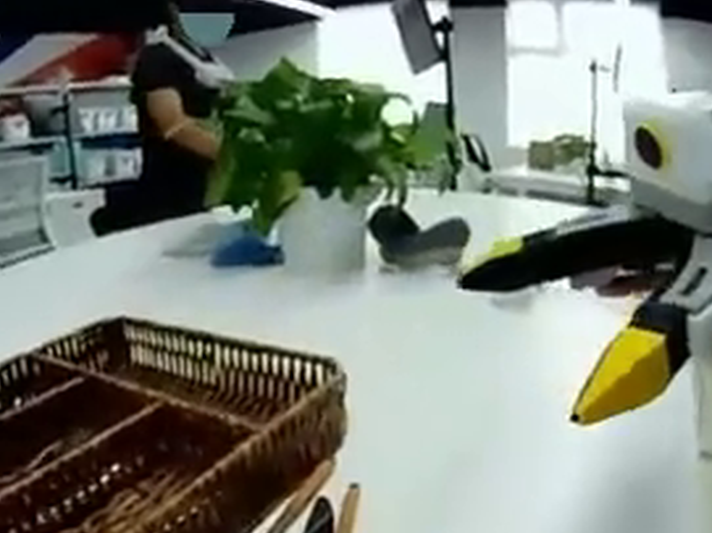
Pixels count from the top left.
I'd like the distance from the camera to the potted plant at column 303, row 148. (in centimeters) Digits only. 72.5
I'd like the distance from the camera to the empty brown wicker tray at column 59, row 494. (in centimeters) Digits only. 24.5
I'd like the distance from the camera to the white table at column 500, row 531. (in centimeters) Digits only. 27.4
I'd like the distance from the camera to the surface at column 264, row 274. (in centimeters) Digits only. 82.5
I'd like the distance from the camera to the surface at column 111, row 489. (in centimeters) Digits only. 27.7
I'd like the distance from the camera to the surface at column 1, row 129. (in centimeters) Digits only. 377.4
